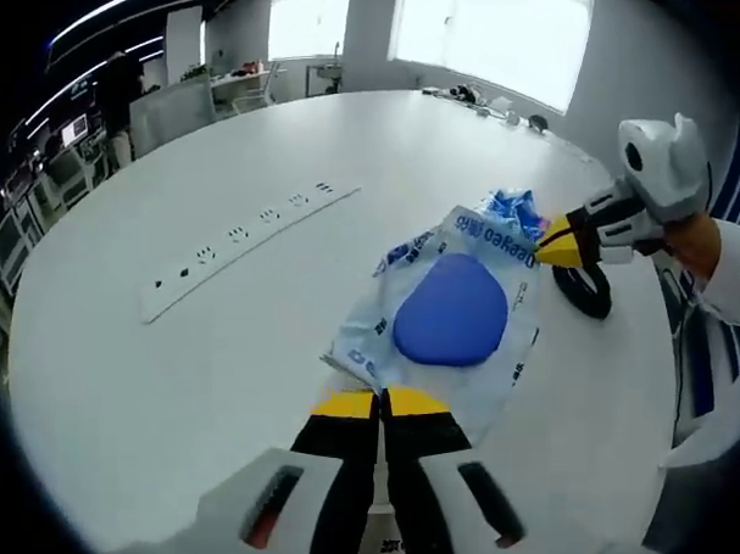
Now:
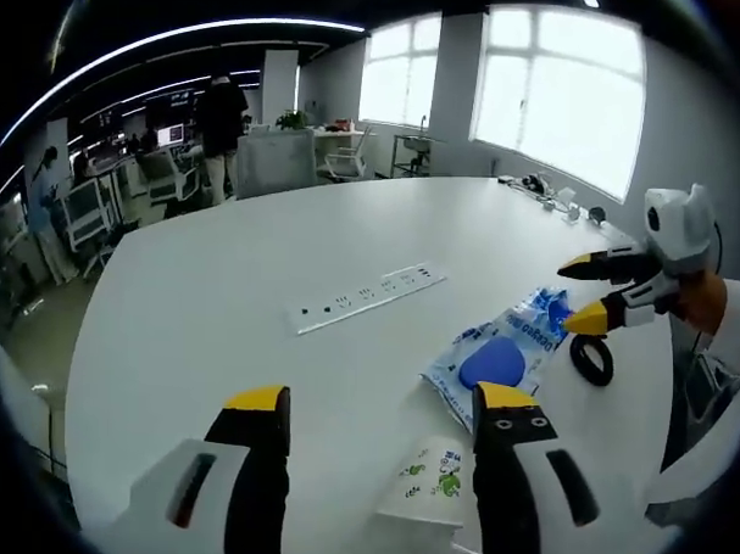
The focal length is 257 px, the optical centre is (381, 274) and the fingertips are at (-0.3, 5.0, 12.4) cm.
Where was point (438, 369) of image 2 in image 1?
[357, 335]
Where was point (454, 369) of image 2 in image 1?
[384, 329]
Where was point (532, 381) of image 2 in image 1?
[520, 323]
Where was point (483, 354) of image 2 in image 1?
[431, 288]
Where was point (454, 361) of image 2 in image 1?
[382, 311]
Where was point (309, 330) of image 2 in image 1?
[162, 311]
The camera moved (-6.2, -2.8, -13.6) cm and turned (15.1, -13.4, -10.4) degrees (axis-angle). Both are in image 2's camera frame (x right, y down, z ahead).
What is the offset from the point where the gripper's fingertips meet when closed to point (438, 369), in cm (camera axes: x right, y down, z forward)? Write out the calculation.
Same point in image 1: (357, 335)
Lens distortion: too large to triangulate
Depth by eye ~ 28.8 cm
Right of the camera ~ 6.8 cm
Down from the camera ~ 11.3 cm
Offset = (right, down, depth) - fingertips = (6.8, 11.3, 28.8) - (-0.3, 5.0, 12.4) = (7.1, 6.3, 16.4) cm
If I closed now, would that point be between the fingertips? no
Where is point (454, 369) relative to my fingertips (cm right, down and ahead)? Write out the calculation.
Same point in image 1: (384, 329)
Lens distortion: too large to triangulate
Depth by eye ~ 29.4 cm
Right of the camera ~ 9.0 cm
Down from the camera ~ 11.7 cm
Offset = (right, down, depth) - fingertips = (9.0, 11.7, 29.4) - (-0.3, 5.0, 12.4) = (9.3, 6.7, 17.0) cm
If I closed now, would that point be between the fingertips? no
